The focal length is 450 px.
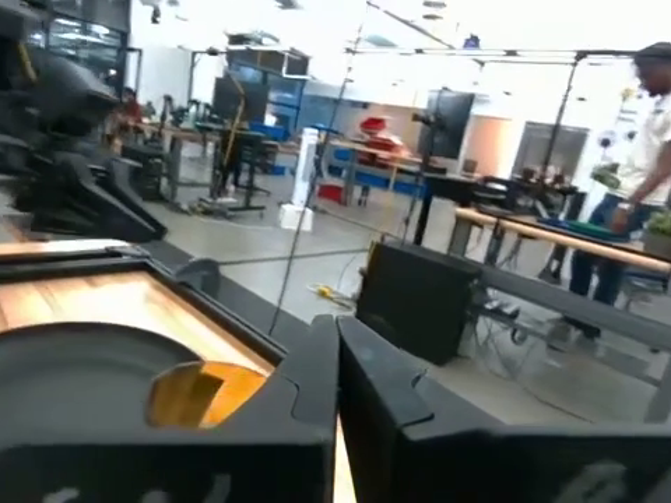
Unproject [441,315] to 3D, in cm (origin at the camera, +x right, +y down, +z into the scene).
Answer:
(58.3, 35.8, 258.5)

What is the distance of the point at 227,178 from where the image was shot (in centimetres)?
501.1

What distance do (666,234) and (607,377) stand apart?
1.100m

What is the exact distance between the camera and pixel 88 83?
319mm

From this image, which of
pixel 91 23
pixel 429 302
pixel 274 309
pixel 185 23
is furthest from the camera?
pixel 185 23

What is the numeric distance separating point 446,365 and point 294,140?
371.6 centimetres

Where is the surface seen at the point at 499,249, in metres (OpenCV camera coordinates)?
(1.058, -0.012, 3.034)

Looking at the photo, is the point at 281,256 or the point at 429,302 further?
the point at 281,256

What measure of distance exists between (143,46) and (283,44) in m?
1.630

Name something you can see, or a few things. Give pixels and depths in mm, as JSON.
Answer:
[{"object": "plate", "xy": [21, 391], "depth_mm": 392}]

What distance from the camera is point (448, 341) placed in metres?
2.596

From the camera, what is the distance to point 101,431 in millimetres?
371

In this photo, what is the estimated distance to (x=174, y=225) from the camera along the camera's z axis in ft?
13.660

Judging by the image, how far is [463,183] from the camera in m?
3.266

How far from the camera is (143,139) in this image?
5097 millimetres

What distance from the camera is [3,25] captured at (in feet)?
0.966

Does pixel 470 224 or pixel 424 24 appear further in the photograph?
pixel 424 24

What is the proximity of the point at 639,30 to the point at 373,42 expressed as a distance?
8.497 feet
